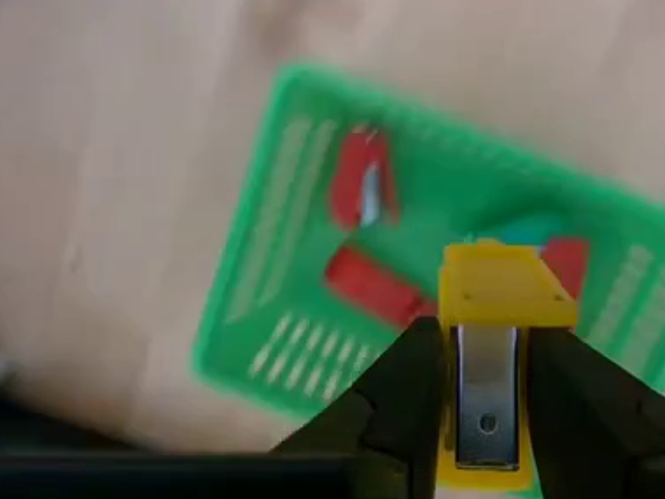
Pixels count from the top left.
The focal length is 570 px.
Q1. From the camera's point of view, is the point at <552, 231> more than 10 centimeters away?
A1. Yep.

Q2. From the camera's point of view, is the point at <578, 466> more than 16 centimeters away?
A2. Nope.

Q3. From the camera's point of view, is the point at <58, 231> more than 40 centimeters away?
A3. Nope.

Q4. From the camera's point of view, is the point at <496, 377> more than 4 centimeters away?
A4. Yep.

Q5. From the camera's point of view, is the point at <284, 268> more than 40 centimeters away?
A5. Nope.

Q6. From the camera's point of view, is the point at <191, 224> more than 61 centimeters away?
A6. Nope.

